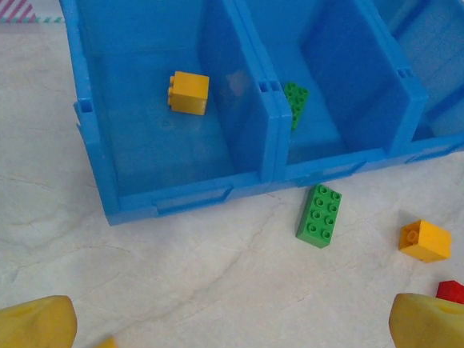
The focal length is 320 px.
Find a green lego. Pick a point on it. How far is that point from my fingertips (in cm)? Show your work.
Where the fingertips would meet: at (231, 311), depth ≈ 9.3 cm
Green lego: at (316, 228), depth ≈ 32.7 cm
Ahead = object depth − fingertip depth = 32.7 − 9.3 = 23.4 cm
Right of the fingertips ≈ 9.0 cm
Down from the fingertips ≈ 0.2 cm
Distance = √(ahead² + right² + down²) = √(23.4² + 9.0² + 0.2²) = 25.1 cm
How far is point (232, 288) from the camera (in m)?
0.309
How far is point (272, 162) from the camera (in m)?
0.288
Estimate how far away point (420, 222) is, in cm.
34.8
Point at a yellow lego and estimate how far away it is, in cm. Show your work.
Location: (188, 91)
Edge pixels: (168, 89), (207, 96)
Span in pixels = √((207 − 168)² + (96 − 89)²) = 40 px
Actual span ≈ 4.4 cm
Distance = focal length × actual span / span in pixels = 320 × 4.4 / 40 = 35.2 cm
